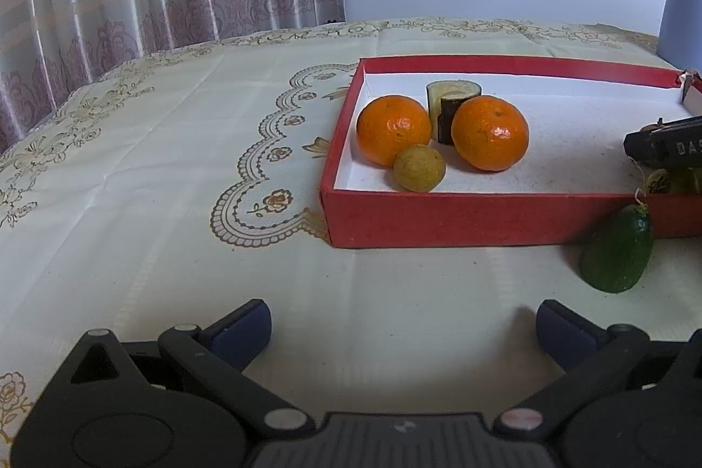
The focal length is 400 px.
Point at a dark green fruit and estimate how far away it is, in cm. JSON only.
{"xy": [619, 253], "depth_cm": 15.4}
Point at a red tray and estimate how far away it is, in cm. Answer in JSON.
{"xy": [469, 225], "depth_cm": 17.8}
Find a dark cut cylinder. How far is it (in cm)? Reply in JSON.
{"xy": [450, 98], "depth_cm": 24.4}
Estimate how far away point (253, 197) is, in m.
0.227
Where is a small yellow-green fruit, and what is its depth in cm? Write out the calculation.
Pixel: (418, 168)
Endpoints: (393, 165), (445, 171)
Span in the image = sqrt((445 - 393)^2 + (171 - 165)^2) = 52 px
Real span: about 2.8 cm
Distance from the camera = focal length * real span / span in the image = 400 * 2.8 / 52 = 21.5 cm
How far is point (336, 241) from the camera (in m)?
0.188
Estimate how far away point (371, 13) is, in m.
1.218
